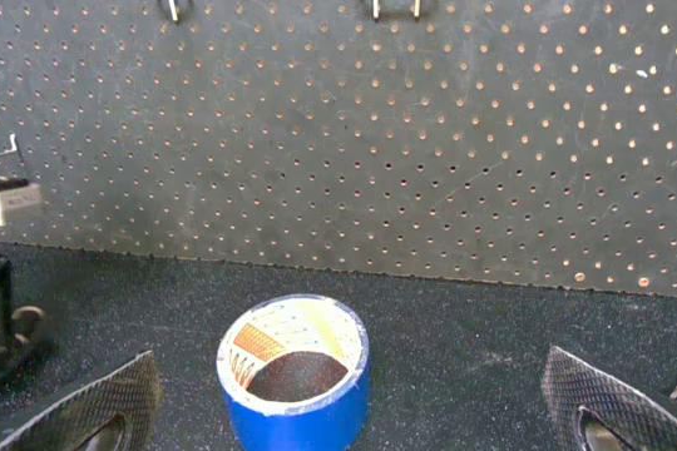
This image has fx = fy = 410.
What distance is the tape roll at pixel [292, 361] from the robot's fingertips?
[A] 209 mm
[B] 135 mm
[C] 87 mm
[A] 209 mm
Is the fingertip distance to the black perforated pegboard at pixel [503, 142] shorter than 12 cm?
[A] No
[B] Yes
[A] No
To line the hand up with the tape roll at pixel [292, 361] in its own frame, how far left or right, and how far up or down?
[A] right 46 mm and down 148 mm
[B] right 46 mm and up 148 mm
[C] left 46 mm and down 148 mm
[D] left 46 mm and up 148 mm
[C] left 46 mm and down 148 mm
